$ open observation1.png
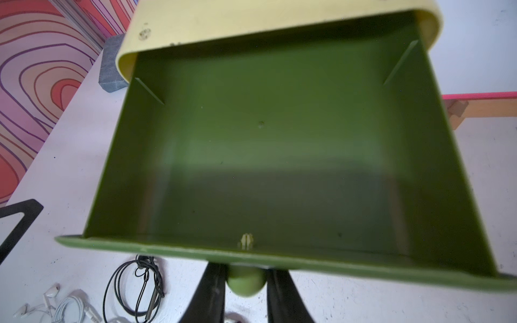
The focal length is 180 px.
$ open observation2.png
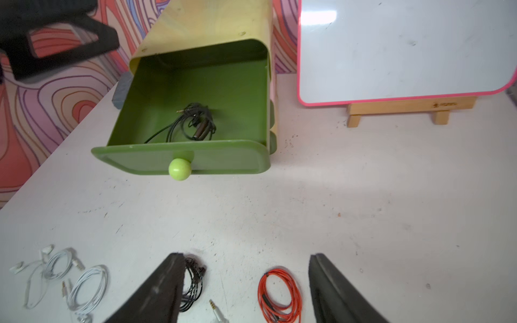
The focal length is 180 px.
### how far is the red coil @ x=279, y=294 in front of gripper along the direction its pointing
9.4 cm

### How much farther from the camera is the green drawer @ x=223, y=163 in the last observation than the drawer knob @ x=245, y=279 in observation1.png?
11.8 cm

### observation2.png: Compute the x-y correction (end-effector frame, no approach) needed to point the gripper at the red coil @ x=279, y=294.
right 4.3 cm, then down 19.3 cm

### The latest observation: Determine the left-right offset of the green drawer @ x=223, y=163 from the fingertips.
left 3.0 cm

